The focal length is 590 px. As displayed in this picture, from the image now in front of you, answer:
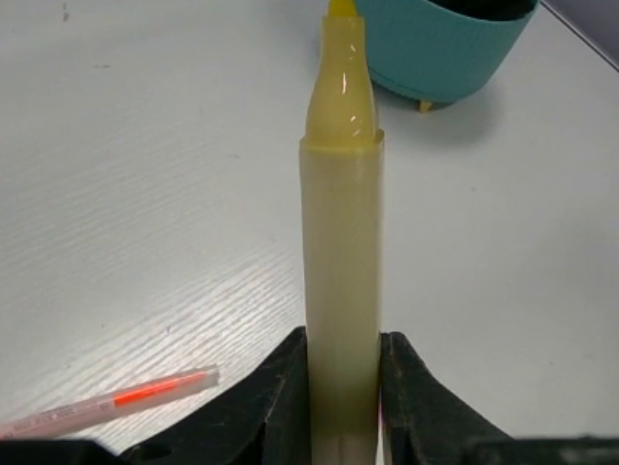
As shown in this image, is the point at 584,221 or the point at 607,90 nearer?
the point at 584,221

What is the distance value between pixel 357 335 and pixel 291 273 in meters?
0.238

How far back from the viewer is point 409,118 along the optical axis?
1.541 feet

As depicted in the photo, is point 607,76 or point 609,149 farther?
point 607,76

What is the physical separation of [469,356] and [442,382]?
0.091 ft

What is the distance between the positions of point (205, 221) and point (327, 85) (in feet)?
0.868

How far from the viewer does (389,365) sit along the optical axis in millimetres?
114

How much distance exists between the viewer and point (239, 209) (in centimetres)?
37.5

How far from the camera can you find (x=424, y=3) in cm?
39.7

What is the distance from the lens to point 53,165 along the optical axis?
1.181 feet

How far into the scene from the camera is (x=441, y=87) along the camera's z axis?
0.452 metres

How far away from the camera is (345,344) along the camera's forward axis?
4.71 inches

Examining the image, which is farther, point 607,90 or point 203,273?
point 607,90

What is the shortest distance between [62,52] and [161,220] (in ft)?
0.481

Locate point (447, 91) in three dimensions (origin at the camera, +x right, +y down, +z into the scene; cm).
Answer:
(10.6, -10.8, 45.6)

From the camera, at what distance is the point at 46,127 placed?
0.375 meters

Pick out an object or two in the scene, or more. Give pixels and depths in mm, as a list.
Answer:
- thin red pen (111, 408): 282 mm
- yellow plastic highlighter (341, 253): 114 mm
- part-filled round teal cup (447, 53): 425 mm

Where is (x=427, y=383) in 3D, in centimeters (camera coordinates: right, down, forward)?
(2.1, 2.7, 10.1)
